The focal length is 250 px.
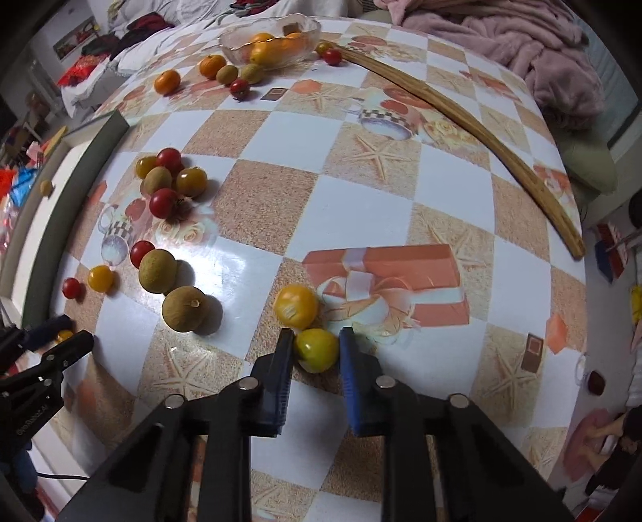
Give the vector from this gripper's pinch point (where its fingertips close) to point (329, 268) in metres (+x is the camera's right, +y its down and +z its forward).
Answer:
(0.007, -0.040, 0.010)

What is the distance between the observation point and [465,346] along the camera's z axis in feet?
0.40

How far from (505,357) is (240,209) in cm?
20.0

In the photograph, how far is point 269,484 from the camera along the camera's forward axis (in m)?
0.10

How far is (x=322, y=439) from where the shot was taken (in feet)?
0.37

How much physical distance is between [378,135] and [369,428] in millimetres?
192

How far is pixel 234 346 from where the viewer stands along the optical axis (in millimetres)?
130

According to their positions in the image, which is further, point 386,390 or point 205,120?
point 205,120

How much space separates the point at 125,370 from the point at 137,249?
8.6cm

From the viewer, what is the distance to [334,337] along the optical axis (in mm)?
116

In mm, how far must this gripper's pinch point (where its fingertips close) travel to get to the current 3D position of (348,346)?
29

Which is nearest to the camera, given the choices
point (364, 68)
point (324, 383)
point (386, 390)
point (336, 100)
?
point (386, 390)

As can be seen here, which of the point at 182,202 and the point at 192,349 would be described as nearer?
the point at 192,349

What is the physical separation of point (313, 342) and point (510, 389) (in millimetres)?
135

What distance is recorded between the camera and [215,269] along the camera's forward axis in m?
0.14

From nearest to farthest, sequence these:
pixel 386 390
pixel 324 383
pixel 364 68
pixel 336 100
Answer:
pixel 386 390 < pixel 324 383 < pixel 336 100 < pixel 364 68

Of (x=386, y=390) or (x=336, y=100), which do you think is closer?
(x=386, y=390)

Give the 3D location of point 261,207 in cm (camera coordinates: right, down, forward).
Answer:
(-3.5, -4.3, 15.4)

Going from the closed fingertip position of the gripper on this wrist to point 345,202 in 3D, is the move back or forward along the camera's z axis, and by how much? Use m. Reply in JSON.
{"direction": "forward", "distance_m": 0.022}

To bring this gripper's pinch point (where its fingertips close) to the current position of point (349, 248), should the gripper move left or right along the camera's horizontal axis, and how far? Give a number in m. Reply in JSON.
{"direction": "right", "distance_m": 0.019}

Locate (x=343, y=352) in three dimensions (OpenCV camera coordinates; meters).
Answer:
(0.012, 0.034, 0.103)

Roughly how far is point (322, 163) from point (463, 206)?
106 millimetres

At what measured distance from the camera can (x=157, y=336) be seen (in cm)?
13.3

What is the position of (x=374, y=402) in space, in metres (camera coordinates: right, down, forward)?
(0.020, 0.042, 0.072)

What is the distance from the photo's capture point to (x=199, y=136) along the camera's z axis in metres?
0.18

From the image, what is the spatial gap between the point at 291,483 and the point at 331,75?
0.35 metres

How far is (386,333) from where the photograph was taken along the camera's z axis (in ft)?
0.42
